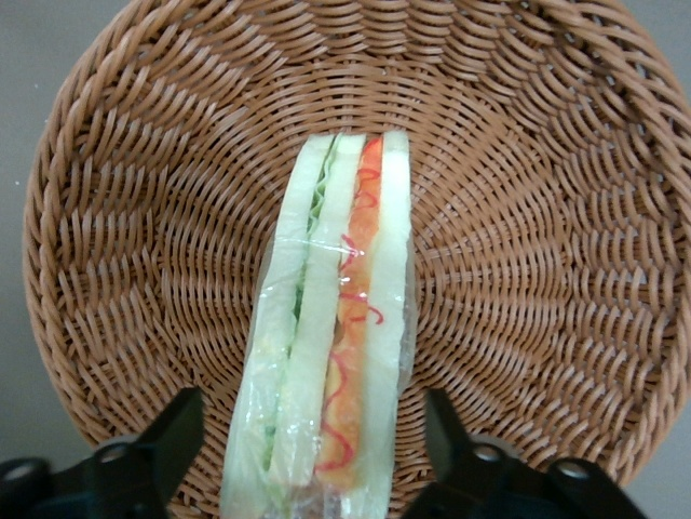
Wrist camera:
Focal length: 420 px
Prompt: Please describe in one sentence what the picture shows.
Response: The picture shows a sandwich in clear plastic wrapping lying in a round woven basket, with two black gripper fingers at the bottom edge.

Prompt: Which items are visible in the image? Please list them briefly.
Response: Wrapped sandwich, wicker basket, black gripper fingers.

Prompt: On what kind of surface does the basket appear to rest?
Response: The basket appears to rest on a plain grey surface.

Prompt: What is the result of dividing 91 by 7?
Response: The result of dividing 91 by 7 is 13.

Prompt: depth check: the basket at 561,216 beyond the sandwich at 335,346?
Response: Yes

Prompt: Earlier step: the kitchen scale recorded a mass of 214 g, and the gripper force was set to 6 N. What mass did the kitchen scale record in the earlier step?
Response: The kitchen scale recorded a mass of 214 g.

